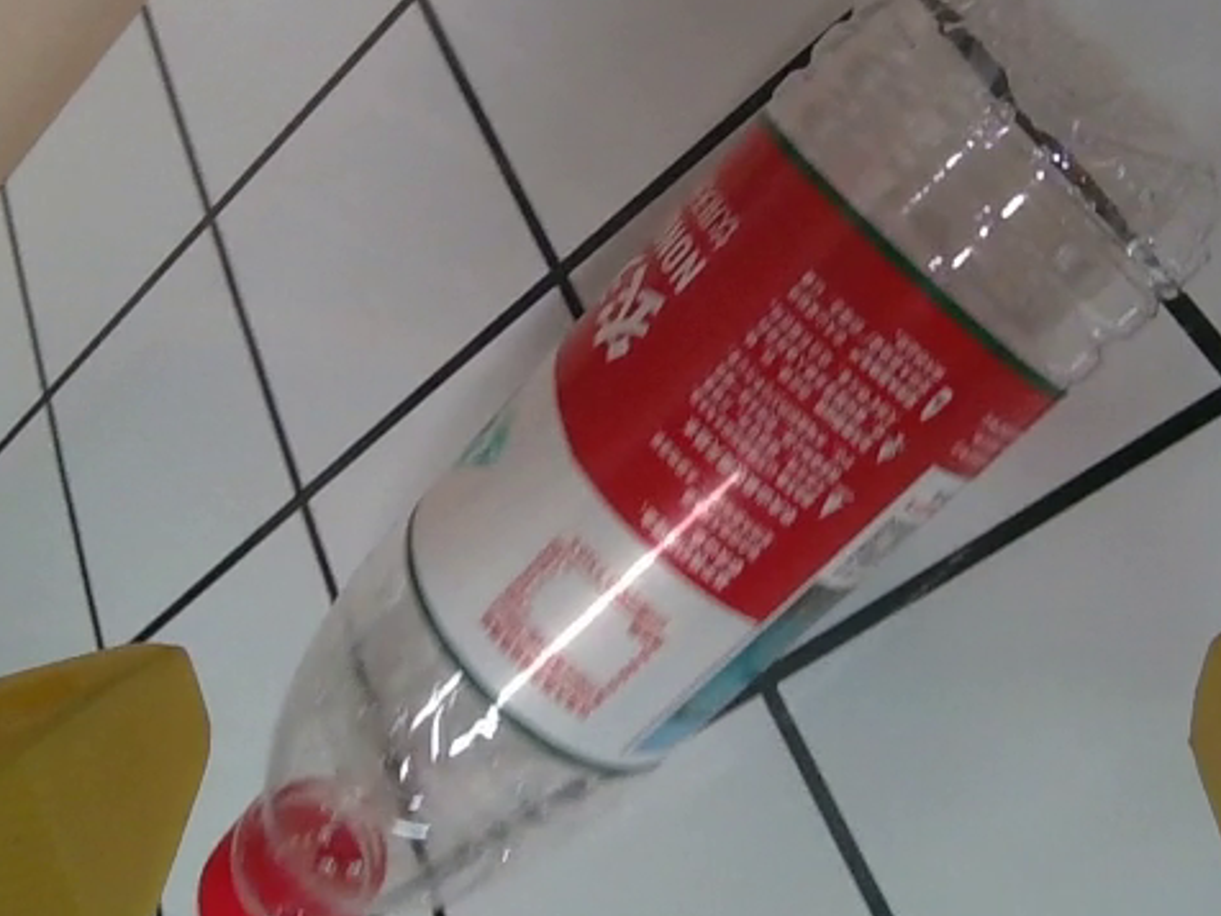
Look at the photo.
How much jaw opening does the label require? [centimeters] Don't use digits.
Six centimetres.
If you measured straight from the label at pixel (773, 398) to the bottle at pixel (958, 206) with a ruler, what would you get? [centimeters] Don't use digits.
Three centimetres.
